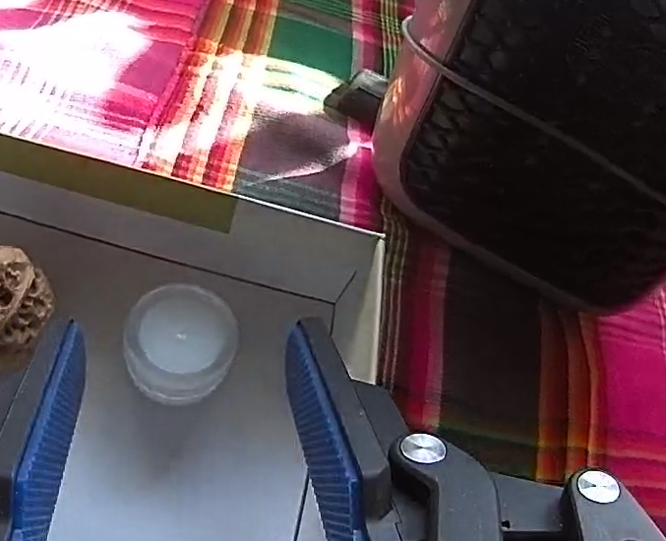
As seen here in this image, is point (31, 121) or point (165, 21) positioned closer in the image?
point (31, 121)

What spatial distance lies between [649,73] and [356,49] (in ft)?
0.50

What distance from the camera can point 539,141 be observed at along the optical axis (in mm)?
157

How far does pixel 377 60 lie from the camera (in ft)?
0.84

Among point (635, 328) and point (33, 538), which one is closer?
point (33, 538)

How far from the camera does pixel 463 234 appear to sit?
18.9 cm

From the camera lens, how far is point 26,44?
0.20 meters

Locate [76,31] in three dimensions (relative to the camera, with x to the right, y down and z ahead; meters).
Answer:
(-0.099, -0.093, 0.209)

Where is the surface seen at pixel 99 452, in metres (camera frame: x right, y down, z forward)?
(-0.054, 0.046, 0.136)

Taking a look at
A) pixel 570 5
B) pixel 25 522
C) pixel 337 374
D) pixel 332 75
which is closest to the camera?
pixel 25 522

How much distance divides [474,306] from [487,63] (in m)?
0.08

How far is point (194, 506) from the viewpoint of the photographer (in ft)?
0.45

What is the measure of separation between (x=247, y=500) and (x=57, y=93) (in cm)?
14.9

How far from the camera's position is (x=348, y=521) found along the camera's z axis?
3.09 inches

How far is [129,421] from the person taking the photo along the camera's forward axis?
5.58 inches

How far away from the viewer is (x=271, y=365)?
16.1 centimetres

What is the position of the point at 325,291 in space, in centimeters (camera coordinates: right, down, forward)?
(-0.2, 0.6, 17.0)

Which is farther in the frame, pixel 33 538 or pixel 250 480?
pixel 250 480

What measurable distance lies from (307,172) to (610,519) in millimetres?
157

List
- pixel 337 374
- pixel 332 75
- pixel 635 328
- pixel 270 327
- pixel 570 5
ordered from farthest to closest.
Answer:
pixel 332 75 → pixel 635 328 → pixel 270 327 → pixel 570 5 → pixel 337 374

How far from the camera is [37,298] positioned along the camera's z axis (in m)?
0.13

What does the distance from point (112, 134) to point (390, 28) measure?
152 mm

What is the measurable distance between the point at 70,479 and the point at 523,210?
14.2cm
